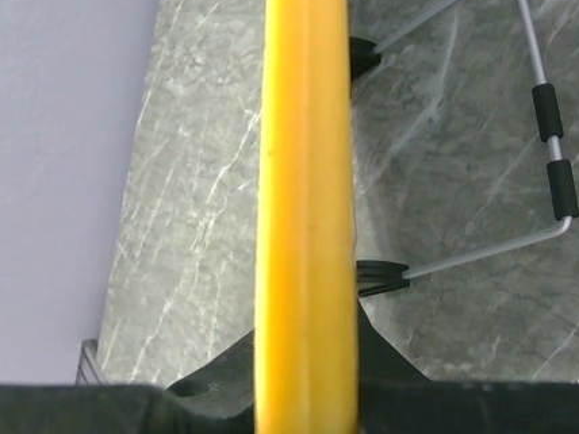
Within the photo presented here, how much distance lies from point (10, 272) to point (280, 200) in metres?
0.753

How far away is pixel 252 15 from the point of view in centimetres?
48.2

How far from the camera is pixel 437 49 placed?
308 mm

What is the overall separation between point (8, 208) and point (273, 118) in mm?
716

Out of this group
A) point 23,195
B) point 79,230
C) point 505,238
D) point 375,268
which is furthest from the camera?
point 79,230

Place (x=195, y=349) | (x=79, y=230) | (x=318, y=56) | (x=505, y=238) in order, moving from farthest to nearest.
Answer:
1. (x=79, y=230)
2. (x=195, y=349)
3. (x=505, y=238)
4. (x=318, y=56)

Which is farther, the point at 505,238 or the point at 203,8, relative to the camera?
the point at 203,8

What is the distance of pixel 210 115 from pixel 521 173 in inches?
13.72

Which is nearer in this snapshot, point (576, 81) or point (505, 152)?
point (576, 81)

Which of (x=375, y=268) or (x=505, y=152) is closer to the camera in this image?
(x=505, y=152)

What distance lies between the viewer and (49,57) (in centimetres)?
65.5

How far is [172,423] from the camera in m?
0.038

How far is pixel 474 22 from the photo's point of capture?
11.33 inches

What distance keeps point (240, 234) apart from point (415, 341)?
0.214 meters

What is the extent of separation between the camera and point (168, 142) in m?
0.614

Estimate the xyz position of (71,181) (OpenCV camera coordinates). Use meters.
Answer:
(-0.279, -0.045, 0.715)

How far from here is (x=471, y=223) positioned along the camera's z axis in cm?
28.0

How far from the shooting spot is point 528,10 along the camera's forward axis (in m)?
0.260

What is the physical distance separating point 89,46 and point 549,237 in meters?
0.604

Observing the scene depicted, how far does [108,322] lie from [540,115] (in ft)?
2.099

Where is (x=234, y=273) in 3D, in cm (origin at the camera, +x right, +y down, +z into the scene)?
(-4.8, 5.0, 47.9)

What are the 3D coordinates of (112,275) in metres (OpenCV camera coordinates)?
(-0.234, 0.078, 0.736)

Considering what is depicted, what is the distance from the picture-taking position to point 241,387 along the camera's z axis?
0.250 ft
